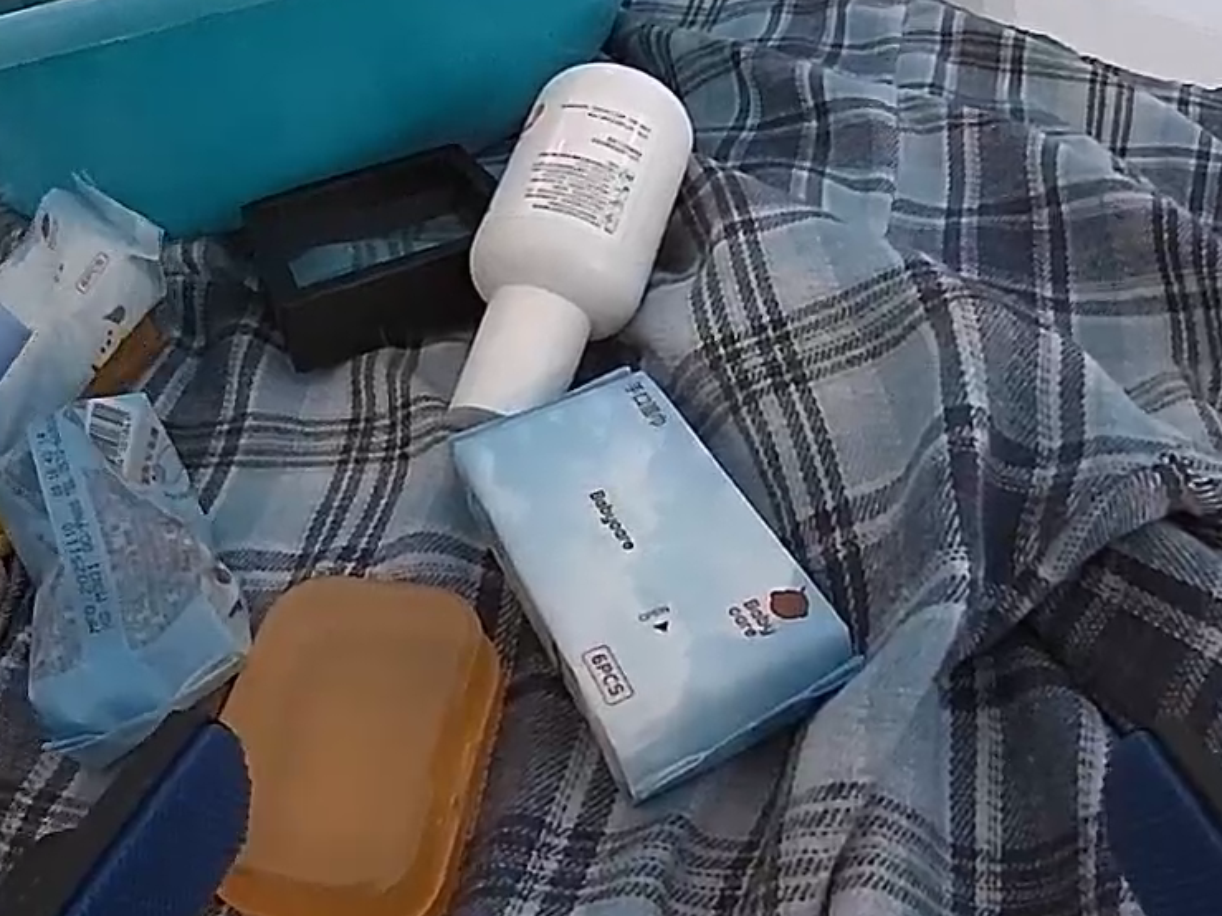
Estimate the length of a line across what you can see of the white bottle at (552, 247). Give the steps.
Physical size ~ 3.7 cm
Edges: (482, 224), (646, 278)
Size in the image = sqrt((646 - 482)**2 + (278 - 224)**2) = 173 px
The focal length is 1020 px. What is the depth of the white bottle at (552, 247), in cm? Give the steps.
Distance = focal length * physical size / size in the image = 1020 * 3.7 / 173 = 21.8 cm
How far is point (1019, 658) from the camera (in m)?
0.165
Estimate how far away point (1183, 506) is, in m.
0.154
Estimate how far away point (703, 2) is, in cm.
41.5
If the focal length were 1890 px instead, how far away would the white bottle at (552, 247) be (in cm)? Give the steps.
Distance = focal length * physical size / size in the image = 1890 * 3.7 / 173 = 40.4 cm
